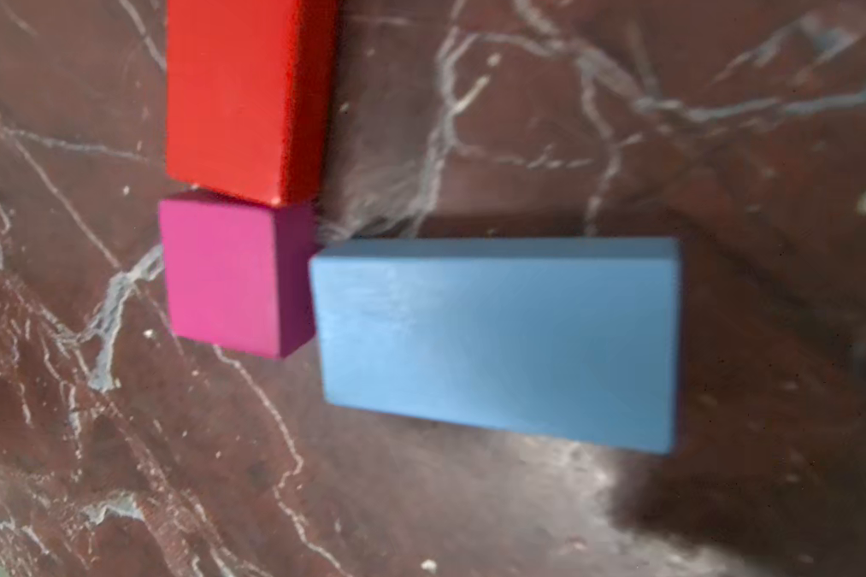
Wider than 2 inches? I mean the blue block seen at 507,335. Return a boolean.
False
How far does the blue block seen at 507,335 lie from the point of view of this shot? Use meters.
0.09 meters.
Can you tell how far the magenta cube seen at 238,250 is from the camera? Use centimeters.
12 centimeters.
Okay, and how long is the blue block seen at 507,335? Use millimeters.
60 millimeters.
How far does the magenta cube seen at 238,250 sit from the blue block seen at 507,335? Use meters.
0.05 meters.
